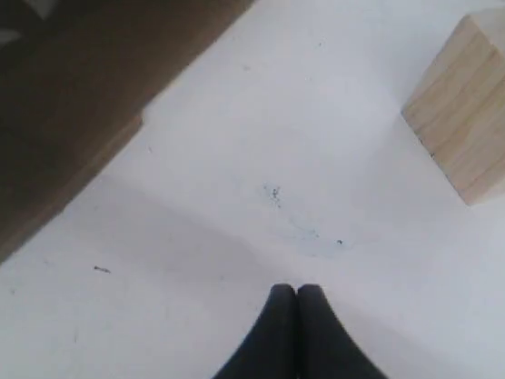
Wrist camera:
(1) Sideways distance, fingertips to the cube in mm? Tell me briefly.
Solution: 80 millimeters right.
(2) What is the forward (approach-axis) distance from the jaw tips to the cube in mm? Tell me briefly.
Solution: Roughly 72 millimeters.
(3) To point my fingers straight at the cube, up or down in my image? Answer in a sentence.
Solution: It has to go up to point at the cube.
